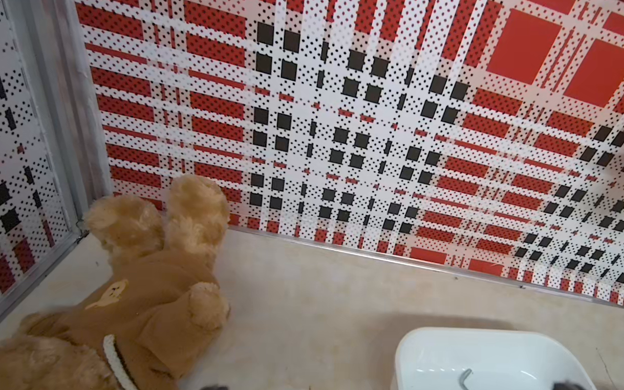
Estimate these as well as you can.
measured distance the brown plush bear at pixel (104, 329) to pixel (177, 134):
287 millimetres
greater camera distance (the brown plush bear at pixel (104, 329), pixel (434, 48)):
pixel (434, 48)
camera distance difference pixel (223, 107) vs pixel (191, 190):
85 millimetres
straight-line distance pixel (102, 52) to pixel (223, 107):
144 millimetres
